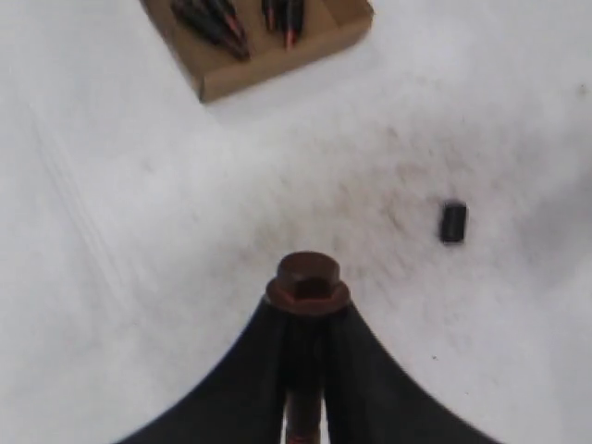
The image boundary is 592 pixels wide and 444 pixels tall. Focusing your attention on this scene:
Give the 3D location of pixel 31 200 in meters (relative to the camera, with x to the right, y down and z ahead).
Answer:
(-0.196, -0.001, 0.341)

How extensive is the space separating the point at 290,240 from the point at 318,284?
0.268 metres

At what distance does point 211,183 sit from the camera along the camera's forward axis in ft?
1.213

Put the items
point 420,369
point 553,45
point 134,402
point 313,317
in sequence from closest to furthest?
point 313,317 < point 134,402 < point 420,369 < point 553,45

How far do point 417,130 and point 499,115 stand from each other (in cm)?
8.7

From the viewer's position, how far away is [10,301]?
1.036 ft

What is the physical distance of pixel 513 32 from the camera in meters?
0.476

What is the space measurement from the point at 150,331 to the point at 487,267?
27.7 centimetres

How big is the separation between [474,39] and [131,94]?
1.103ft

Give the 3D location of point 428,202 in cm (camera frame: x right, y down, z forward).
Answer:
(11.6, 0.0, 40.1)

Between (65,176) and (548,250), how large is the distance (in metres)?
0.407

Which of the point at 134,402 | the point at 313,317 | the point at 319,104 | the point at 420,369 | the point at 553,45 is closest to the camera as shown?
the point at 313,317

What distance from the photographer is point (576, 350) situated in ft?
1.257

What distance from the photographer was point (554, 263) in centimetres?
40.4

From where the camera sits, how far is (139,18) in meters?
0.406

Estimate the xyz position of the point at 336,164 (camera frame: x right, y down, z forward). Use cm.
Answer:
(3.4, -3.3, 39.6)

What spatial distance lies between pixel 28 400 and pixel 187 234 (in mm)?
147

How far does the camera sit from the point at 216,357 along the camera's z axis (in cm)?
32.9

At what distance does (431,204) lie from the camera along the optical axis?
1.314 feet

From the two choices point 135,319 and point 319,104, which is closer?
point 135,319

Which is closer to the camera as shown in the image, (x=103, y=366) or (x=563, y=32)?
(x=103, y=366)

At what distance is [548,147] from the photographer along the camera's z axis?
0.440 m

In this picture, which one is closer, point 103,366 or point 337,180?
point 103,366
